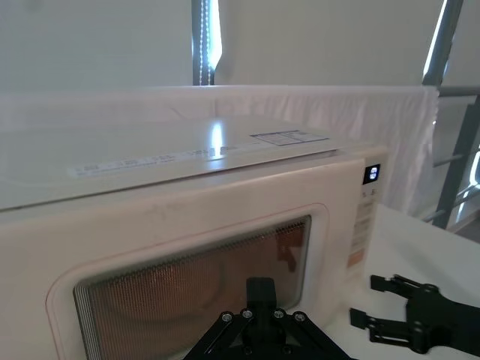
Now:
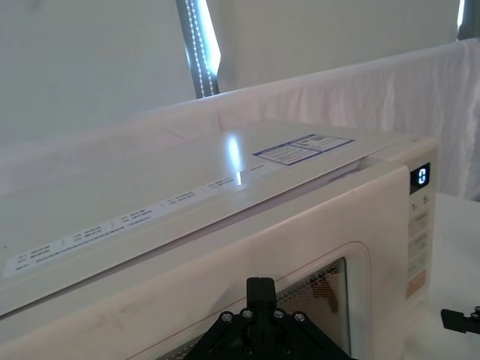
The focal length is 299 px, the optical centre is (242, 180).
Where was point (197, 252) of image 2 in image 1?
[218, 181]
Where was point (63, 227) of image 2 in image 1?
[102, 156]
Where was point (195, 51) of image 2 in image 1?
[201, 43]
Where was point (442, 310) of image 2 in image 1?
[371, 276]
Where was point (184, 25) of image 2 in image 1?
[195, 19]
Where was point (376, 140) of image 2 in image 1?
[345, 141]
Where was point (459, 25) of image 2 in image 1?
[424, 73]
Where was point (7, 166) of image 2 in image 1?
[26, 108]
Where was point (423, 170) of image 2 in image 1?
[375, 169]
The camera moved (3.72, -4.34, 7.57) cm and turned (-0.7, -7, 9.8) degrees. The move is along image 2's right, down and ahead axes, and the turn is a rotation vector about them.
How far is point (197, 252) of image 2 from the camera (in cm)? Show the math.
In image 1: (218, 181)
Lens distortion: small
Corrected for the turn = (218, 181) rotated by (0.7, 7, -9.8) degrees = (255, 178)
Parallax in y = 178 - 252 = -74 px
Pixels from centre = 178 - 180 = -2 px
Depth = (focal length * move down - pixels from centre * move ahead) / parallax = (299 * (-4.34) - (-2) * 7.57) / (-74) = (-1297.66 - (-15.14)) / (-74) = -1282.52 / (-74) = 17.3 cm
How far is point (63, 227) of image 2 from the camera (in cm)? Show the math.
In image 1: (102, 156)
Lens distortion: small
Corrected for the turn = (102, 156) rotated by (0.7, 7, -9.8) degrees = (142, 174)
Parallax in x = 142 - 63 = 79 px
Pixels from centre = 142 - 242 = -100 px
Depth = (focal length * move right - pixels from centre * move ahead) / parallax = (299 * 3.72 - (-100) * 7.57) / 79 = (1112.28 - (-757)) / 79 = 1869.28 / 79 = 23.7 cm
